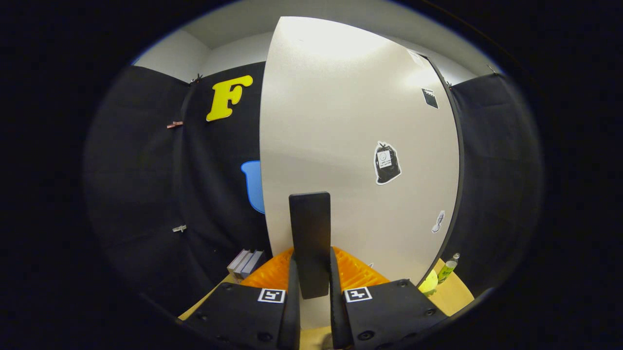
<question>Looking at this photo, would you say point 216,94 is nearer to the camera than point 339,99?</question>
<answer>no</answer>
<question>Say how far point 339,99 is from point 234,99. Report lengths in cm.</question>
<answer>59.0 cm</answer>
<question>Hey, which is nearer the camera, point 359,208 or point 245,233?</question>
<answer>point 359,208</answer>
<question>Checking: how far is point 245,233 from point 286,101 (cm)?</question>
<answer>62.8 cm</answer>
<question>Please report the distance between the lens and point 286,101. Report lengths in cm.</question>
<answer>12.6 cm</answer>
